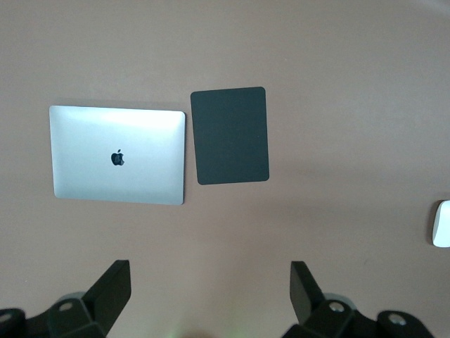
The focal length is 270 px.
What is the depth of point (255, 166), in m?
0.62
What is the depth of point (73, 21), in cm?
57.7
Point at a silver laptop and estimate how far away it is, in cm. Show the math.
Location: (122, 155)
Edges: (51, 152), (183, 158)
Span in the image = sqrt((183 - 51)**2 + (158 - 152)**2) = 132 px
Actual span ~ 30.5 cm
Distance = focal length * actual span / span in the image = 270 * 30.5 / 132 = 62.4 cm
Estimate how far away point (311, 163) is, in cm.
61.7
